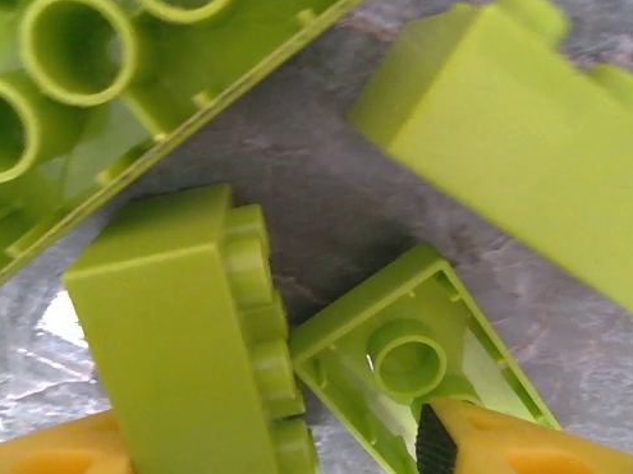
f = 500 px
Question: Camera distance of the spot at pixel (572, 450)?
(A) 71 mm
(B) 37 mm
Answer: (A)

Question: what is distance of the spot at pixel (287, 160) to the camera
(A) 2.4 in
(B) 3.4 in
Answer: (B)

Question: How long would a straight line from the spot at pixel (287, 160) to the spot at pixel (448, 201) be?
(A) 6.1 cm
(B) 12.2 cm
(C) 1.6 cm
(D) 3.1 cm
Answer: (D)

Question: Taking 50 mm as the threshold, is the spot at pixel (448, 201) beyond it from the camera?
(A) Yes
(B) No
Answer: (A)

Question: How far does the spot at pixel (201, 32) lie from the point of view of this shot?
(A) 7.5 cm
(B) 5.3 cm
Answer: (A)

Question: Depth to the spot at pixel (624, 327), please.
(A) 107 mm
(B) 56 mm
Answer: (A)

